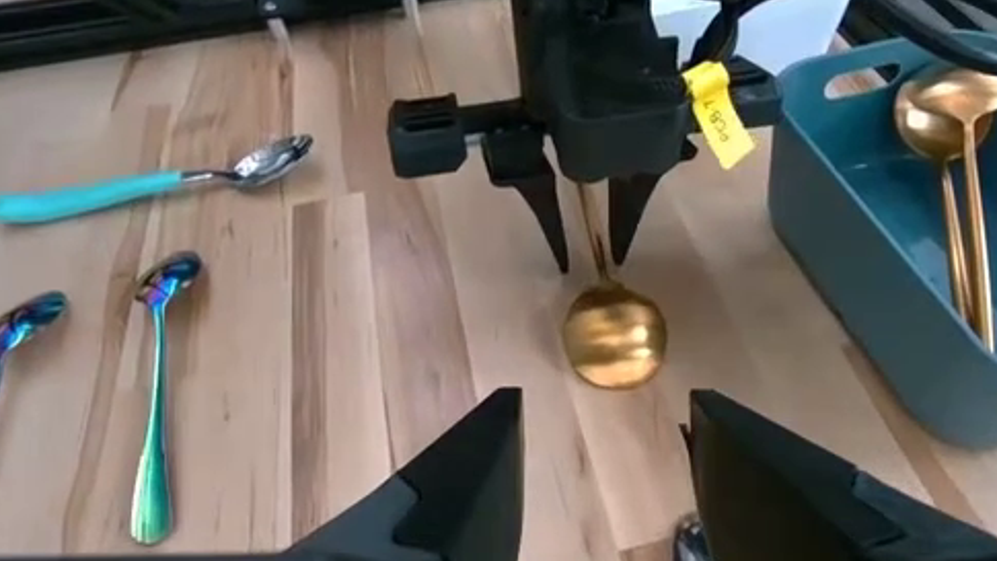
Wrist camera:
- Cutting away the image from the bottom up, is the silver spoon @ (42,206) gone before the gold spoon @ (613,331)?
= no
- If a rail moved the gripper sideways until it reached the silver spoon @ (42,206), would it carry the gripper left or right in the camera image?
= left
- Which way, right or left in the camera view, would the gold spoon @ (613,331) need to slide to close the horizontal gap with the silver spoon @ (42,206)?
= left
